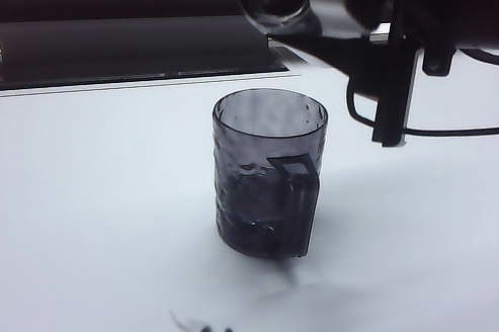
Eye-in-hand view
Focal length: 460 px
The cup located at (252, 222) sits 31 centimeters from the camera.
